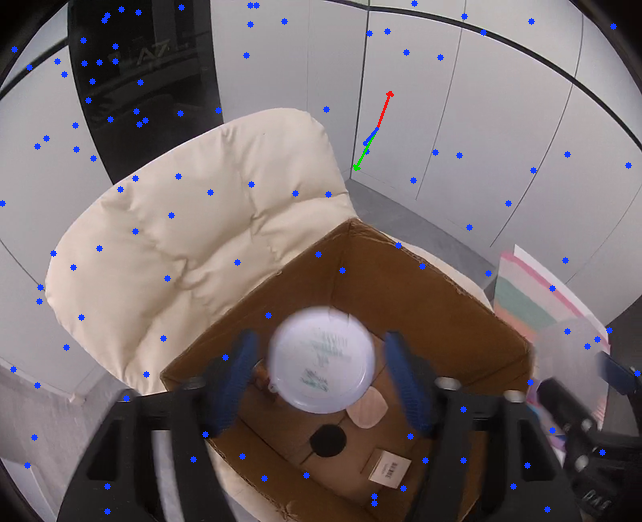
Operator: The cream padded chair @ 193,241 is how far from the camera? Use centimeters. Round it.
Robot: 31 centimetres
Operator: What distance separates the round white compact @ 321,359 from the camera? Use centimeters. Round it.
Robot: 11 centimetres
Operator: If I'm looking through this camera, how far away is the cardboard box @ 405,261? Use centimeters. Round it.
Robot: 28 centimetres
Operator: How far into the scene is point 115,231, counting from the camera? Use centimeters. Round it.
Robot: 22 centimetres
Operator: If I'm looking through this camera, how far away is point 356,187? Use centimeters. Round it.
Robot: 137 centimetres
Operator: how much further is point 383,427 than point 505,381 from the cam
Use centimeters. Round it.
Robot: 10 centimetres
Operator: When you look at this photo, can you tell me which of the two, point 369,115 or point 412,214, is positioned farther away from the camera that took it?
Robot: point 412,214
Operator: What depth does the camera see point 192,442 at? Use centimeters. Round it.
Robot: 5 centimetres
